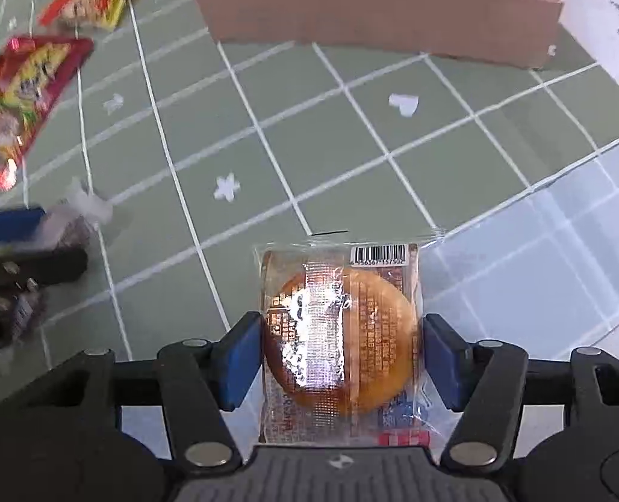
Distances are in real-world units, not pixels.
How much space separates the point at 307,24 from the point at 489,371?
8.35 inches

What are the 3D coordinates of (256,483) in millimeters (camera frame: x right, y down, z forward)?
(-7, 31, 54)

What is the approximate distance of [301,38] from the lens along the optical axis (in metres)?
0.238

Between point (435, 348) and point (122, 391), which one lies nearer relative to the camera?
point (122, 391)

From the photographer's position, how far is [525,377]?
7.8 cm

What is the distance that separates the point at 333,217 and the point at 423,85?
88 millimetres

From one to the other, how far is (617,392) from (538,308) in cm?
10.9

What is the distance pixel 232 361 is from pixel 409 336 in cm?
5.4

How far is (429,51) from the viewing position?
224 millimetres

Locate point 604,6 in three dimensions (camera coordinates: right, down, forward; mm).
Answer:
(200, -165, 224)

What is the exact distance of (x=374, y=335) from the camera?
0.410 ft

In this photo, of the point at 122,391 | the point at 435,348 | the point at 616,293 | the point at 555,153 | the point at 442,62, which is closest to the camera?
the point at 122,391

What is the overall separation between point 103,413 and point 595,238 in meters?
0.202

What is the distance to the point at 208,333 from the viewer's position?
0.192 meters

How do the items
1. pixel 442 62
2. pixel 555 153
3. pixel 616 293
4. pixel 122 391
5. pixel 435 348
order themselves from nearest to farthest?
pixel 122 391
pixel 435 348
pixel 616 293
pixel 555 153
pixel 442 62

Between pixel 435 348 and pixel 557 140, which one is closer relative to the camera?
pixel 435 348

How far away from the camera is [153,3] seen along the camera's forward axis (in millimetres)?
286

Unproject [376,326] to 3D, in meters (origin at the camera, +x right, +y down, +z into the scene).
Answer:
(0.019, 0.022, 0.127)

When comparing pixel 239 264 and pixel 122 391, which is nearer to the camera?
pixel 122 391

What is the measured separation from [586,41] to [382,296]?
222 mm

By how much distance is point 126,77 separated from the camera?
25.9cm

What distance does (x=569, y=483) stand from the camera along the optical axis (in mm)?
48

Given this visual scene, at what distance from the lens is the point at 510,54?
0.208 metres
